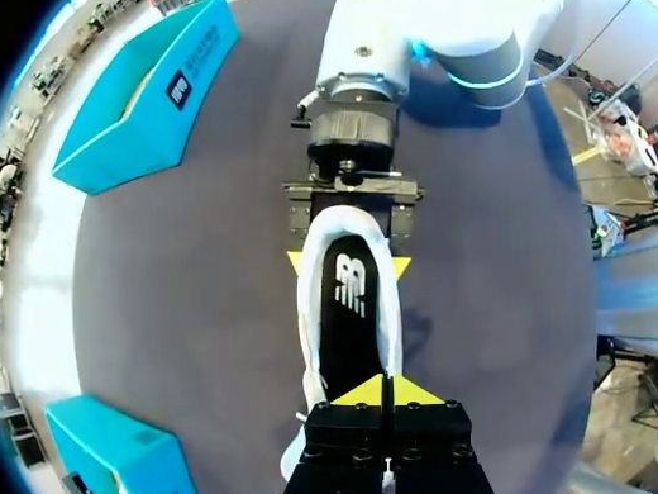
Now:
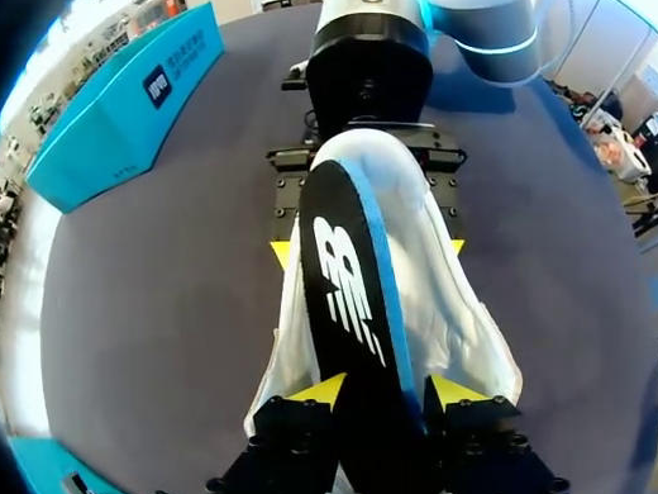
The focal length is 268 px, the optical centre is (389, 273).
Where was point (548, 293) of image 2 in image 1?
[487, 292]
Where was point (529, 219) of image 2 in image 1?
[484, 231]
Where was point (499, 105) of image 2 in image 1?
[483, 118]
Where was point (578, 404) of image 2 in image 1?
[502, 380]
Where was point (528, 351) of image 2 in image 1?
[462, 333]
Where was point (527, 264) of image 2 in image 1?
[473, 268]
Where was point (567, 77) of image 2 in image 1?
[589, 63]
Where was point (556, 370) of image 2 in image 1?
[484, 350]
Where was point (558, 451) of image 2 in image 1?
[481, 412]
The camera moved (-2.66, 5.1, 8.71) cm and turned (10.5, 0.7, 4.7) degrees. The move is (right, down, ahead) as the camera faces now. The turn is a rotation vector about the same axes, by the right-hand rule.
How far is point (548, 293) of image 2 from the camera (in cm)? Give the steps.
In image 1: (487, 292)
Lens distortion: too large to triangulate
Estimated depth ≈ 21.4 cm
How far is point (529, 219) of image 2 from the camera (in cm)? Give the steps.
In image 1: (484, 231)
Lens distortion: too large to triangulate
Estimated depth ≈ 23.8 cm
